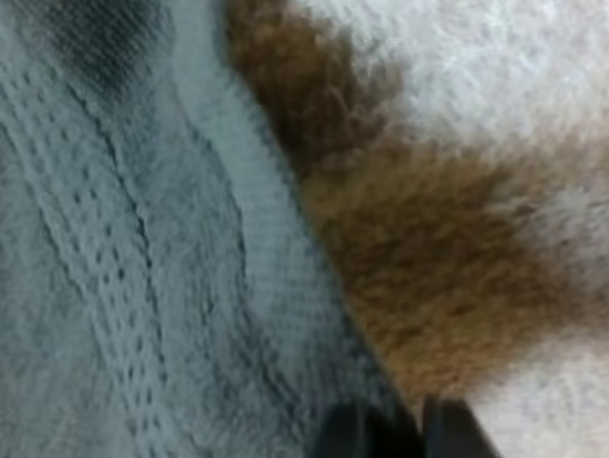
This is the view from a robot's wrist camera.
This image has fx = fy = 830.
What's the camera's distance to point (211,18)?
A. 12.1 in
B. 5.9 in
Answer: B
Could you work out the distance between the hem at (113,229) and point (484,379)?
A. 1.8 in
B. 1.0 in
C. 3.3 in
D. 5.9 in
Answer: C
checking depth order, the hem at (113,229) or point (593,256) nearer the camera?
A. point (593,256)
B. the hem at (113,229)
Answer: A
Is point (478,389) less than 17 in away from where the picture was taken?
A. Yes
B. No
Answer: A
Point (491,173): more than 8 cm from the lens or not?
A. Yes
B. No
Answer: A
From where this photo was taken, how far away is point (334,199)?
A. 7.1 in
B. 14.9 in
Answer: A
